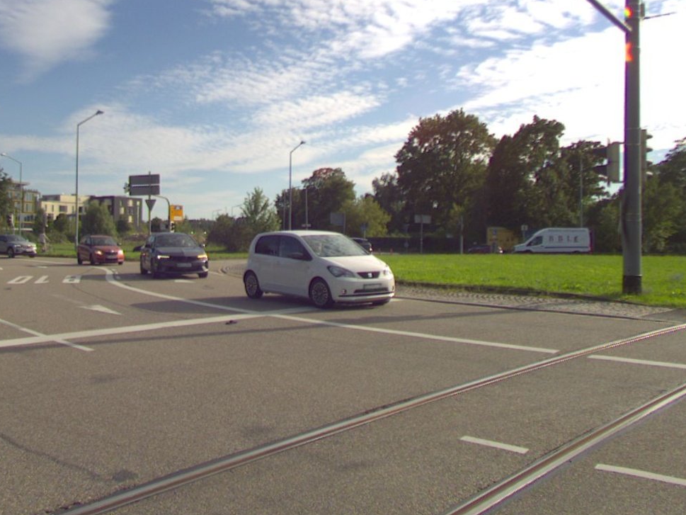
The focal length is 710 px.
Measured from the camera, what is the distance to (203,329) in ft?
34.4

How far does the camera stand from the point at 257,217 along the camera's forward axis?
73.9 metres

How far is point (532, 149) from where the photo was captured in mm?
84231

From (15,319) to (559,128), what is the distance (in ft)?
265

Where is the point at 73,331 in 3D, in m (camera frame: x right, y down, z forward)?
(-4.01, 1.09, 10.09)

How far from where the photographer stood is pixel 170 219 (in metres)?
64.0

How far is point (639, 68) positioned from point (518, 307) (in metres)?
5.51

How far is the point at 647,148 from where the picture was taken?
15.9 metres

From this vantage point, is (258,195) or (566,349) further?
(258,195)

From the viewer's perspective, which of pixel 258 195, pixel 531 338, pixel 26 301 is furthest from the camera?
pixel 258 195

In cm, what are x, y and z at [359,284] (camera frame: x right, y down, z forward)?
(27, 50, 1428)

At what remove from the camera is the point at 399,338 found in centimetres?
999

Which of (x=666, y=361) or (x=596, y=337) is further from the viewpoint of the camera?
(x=596, y=337)

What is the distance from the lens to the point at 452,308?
46.1 feet

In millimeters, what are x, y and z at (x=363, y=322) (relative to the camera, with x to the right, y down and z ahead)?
(272, 999, 11628)

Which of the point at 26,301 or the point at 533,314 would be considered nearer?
the point at 533,314

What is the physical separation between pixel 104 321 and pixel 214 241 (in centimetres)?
6071

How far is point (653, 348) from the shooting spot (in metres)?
9.52

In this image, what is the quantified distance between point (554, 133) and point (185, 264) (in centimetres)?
6883

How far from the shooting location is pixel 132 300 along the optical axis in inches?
595

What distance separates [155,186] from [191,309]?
28.1 metres

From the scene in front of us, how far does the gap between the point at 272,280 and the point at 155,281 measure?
7.86m

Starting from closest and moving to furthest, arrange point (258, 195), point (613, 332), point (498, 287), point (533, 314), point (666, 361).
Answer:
point (666, 361) → point (613, 332) → point (533, 314) → point (498, 287) → point (258, 195)
